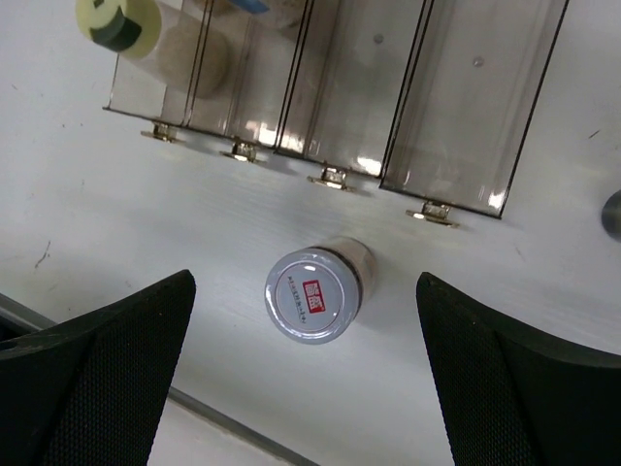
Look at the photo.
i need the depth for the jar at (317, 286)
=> ~9.3 inches
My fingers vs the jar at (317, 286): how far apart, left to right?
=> right 0.2 inches
